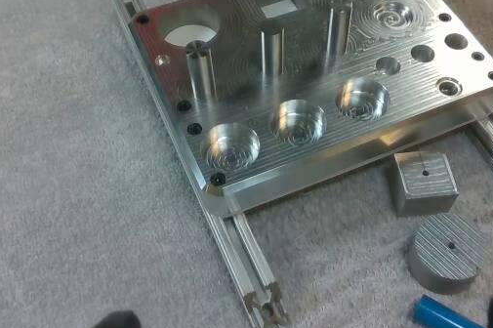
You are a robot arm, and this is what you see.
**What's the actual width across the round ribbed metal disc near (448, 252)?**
0.05 meters

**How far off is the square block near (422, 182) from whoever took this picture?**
0.41 meters

